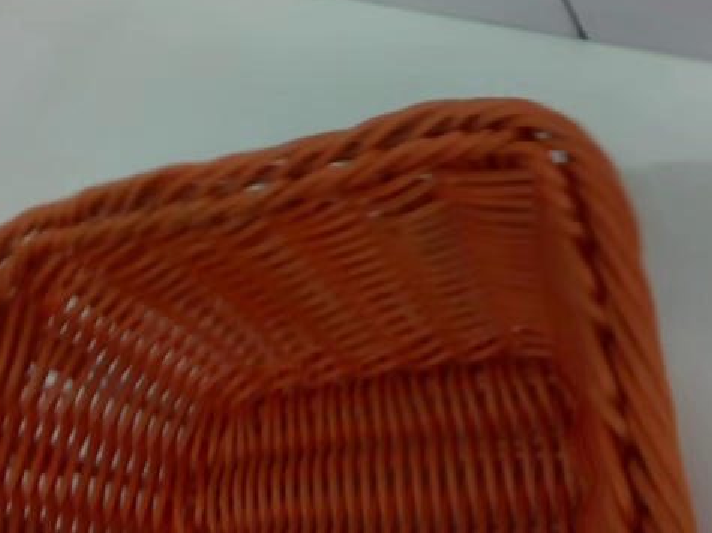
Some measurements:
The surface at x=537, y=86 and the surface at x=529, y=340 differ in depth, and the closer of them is the surface at x=529, y=340.
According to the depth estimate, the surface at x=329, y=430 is 0.30 m from the camera.
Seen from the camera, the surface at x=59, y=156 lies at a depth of 0.45 m.
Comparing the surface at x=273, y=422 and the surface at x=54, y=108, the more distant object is the surface at x=54, y=108.
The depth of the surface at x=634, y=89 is 0.30 m.
